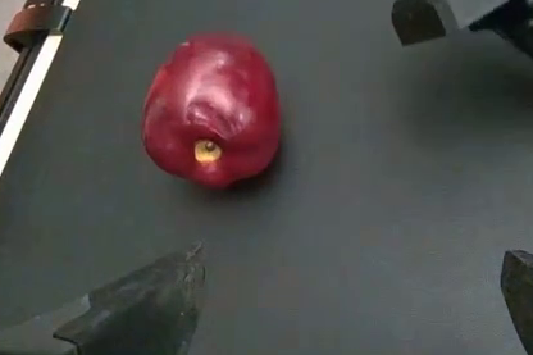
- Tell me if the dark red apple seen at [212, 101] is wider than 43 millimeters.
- Yes.
